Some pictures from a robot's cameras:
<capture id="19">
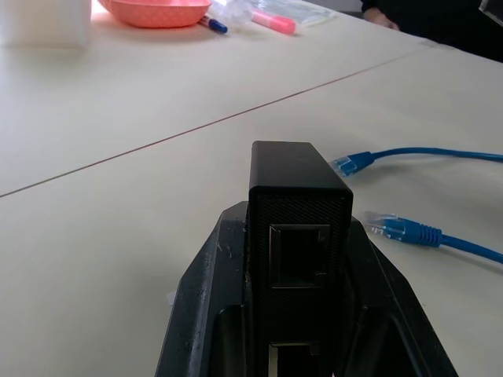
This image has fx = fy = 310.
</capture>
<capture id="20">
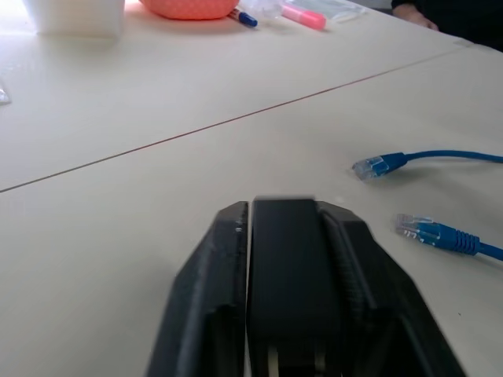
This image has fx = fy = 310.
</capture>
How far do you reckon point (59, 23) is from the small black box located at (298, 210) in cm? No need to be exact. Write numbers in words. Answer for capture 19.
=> Thirty-eight centimetres.
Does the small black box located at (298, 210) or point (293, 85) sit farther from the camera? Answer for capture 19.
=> Point (293, 85).
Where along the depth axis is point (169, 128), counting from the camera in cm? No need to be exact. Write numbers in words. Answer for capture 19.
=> Twenty-four centimetres.
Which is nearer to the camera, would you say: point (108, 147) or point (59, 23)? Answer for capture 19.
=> Point (108, 147).
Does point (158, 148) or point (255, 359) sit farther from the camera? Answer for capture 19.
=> Point (158, 148).
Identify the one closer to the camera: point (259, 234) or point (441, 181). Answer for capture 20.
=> Point (259, 234).
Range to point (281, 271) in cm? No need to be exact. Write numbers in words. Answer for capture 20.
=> Seven centimetres.
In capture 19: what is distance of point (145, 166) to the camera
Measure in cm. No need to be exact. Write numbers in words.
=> Twenty centimetres.
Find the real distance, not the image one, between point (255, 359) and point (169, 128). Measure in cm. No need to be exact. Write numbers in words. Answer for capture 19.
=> Twenty centimetres.
